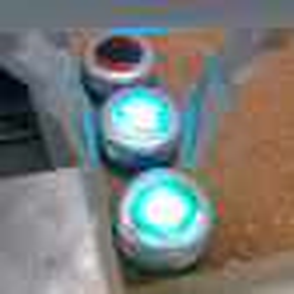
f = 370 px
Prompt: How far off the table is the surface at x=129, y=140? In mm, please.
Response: 36 millimeters

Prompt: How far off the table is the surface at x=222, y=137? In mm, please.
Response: 0 millimeters

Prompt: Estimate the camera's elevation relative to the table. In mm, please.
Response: 255 millimeters

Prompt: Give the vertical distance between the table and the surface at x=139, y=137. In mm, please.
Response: 37 millimeters

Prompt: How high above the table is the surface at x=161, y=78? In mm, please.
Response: 0 millimeters

